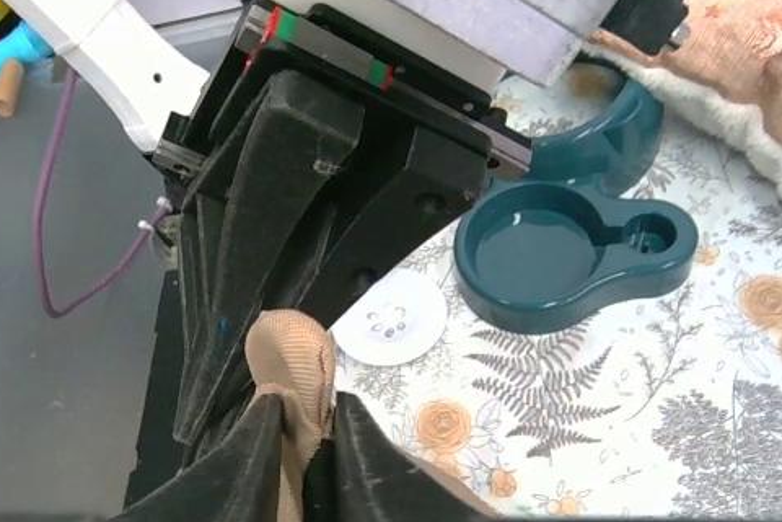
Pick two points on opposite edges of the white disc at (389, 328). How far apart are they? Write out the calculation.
Real size ~ 8.7 cm
Edge pixels: (357, 360), (436, 284)
Size in pixels = sqrt((436 - 357)**2 + (360 - 284)**2) = 110 px
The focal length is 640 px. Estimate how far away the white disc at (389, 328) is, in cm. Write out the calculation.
Distance from the camera = focal length * real size / size in pixels = 640 * 8.7 / 110 = 50.6 cm
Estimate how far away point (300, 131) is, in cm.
13.8
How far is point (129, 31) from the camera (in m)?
0.42
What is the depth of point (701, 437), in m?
0.41
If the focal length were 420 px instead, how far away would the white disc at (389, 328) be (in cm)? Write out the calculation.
Distance from the camera = focal length * real size / size in pixels = 420 * 8.7 / 110 = 33.2 cm
